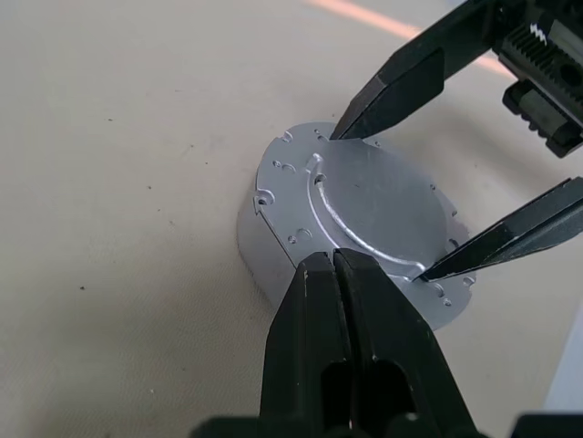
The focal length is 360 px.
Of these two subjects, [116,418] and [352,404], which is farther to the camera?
[116,418]

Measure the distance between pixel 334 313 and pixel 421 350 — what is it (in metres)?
0.02

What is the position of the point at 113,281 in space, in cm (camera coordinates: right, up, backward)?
(-5.9, -2.0, -11.8)

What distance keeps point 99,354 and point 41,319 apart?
20mm

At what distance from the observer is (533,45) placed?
0.404 ft

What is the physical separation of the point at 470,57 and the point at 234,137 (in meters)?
0.10

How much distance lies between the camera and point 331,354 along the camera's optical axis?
2.42 inches

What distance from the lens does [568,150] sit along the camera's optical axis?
0.12 meters

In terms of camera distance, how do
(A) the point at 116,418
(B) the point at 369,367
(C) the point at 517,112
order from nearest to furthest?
(B) the point at 369,367, (A) the point at 116,418, (C) the point at 517,112

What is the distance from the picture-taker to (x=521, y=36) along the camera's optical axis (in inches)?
4.91

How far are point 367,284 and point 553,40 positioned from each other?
4.33 inches

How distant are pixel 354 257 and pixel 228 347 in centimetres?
5.7

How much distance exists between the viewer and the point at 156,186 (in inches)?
5.69

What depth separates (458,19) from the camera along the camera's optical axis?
12.5cm

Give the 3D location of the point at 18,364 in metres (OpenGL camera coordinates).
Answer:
(-0.074, -0.039, -0.096)

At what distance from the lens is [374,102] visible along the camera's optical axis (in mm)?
140

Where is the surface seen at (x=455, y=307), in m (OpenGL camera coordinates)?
(0.054, -0.029, -0.120)

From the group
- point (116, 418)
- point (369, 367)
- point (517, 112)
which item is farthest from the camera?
point (517, 112)

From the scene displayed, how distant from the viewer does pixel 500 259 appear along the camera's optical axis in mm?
112

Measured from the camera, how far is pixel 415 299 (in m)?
0.12

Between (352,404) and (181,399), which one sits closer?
(352,404)

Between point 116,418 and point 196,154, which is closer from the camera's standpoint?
point 116,418
